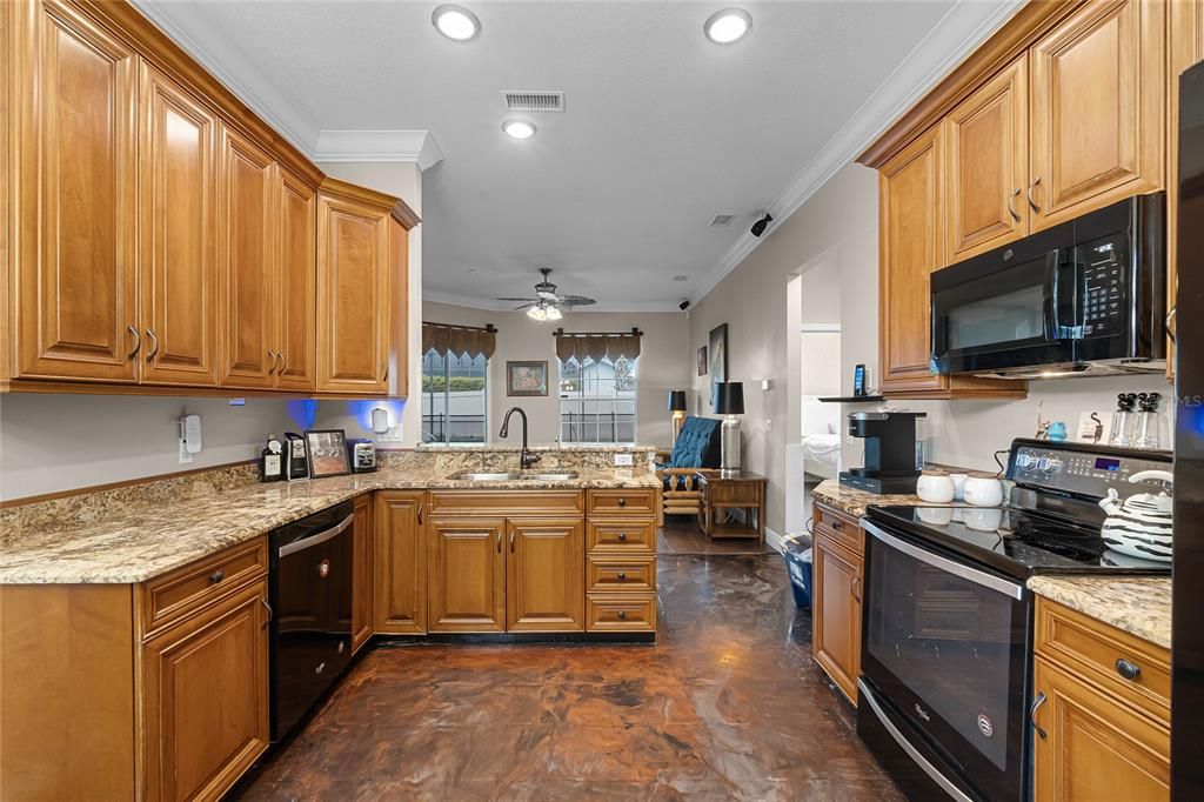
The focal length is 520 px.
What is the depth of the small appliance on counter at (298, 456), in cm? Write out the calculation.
Endpoints: (293, 432), (298, 479)
Real span ≈ 25.6 cm
Span in the image = √((298 − 293)² + (479 − 432)²) = 47 px
Depth = focal length × real span ÷ span in the image = 520 × 25.6 ÷ 47 = 283.2 cm
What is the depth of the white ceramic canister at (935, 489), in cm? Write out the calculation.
Endpoints: (915, 487), (954, 487)
Real span ≈ 15.1 cm
Span in the image = 954 − 915 = 39 px
Depth = focal length × real span ÷ span in the image = 520 × 15.1 ÷ 39 = 201.3 cm
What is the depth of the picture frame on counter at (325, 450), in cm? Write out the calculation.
Endpoints: (324, 429), (331, 476)
Real span ≈ 27.4 cm
Span in the image = √((331 − 324)² + (476 − 429)²) = 48 px
Depth = focal length × real span ÷ span in the image = 520 × 27.4 ÷ 48 = 296.8 cm
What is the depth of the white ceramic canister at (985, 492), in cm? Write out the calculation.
Endpoints: (963, 489), (1003, 489)
Real span ≈ 15.1 cm
Span in the image = 1003 − 963 = 40 px
Depth = focal length × real span ÷ span in the image = 520 × 15.1 ÷ 40 = 196.3 cm
